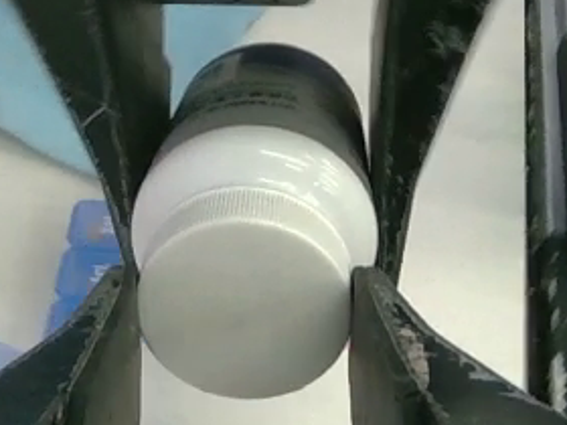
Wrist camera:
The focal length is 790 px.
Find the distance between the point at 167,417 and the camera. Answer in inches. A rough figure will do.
Maybe 13 in.
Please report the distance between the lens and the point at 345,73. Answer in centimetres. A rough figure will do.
Roughly 50 cm.
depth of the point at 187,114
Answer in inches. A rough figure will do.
7 in from the camera.
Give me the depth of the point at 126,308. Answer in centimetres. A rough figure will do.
Estimated at 12 cm.
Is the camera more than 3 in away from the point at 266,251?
yes
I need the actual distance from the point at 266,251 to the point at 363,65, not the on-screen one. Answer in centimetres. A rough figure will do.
About 39 cm apart.
